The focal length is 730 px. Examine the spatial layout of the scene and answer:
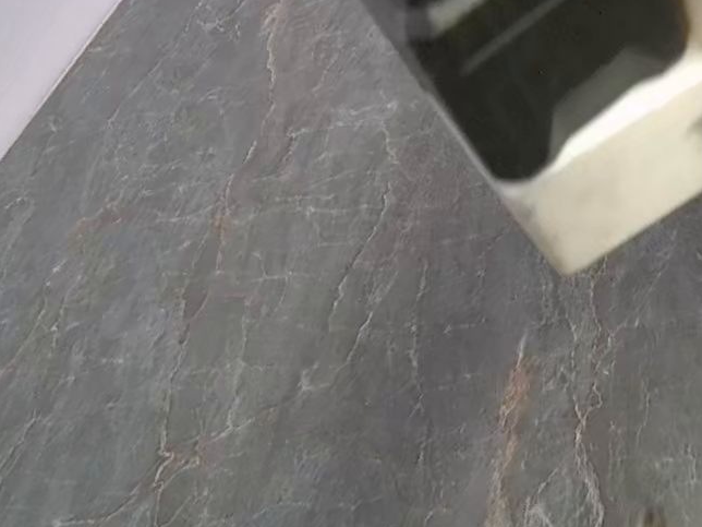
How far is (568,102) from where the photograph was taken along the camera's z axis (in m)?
0.082

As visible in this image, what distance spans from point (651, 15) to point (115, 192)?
17.95 inches

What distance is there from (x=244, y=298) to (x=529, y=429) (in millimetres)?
171

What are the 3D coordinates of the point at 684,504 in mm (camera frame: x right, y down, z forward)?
(113, 80, 238)

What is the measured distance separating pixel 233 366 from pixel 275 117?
0.150 metres

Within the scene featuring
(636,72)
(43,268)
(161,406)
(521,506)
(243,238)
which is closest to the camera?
(636,72)

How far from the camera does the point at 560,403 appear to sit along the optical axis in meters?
0.282

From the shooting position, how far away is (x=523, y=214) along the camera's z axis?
3.55 inches

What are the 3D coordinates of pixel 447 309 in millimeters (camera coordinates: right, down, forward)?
(44, 19, 335)

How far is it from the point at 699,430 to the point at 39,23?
1.799 feet

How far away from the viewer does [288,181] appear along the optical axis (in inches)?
17.07

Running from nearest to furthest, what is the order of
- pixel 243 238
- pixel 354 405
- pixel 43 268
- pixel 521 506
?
pixel 521 506
pixel 354 405
pixel 243 238
pixel 43 268

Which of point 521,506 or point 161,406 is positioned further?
point 161,406

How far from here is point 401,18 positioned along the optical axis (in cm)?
7.6

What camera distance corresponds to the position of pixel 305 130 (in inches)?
17.65

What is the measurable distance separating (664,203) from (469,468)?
0.215 metres

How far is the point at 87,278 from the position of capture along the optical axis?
0.474m

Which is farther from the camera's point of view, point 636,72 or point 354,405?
point 354,405

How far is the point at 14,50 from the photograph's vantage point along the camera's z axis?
24.37 inches

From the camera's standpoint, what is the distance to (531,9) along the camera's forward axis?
2.94 inches

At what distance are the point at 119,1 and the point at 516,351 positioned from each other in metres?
0.460

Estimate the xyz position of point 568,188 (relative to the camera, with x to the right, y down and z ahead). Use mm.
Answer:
(26, -9, 87)
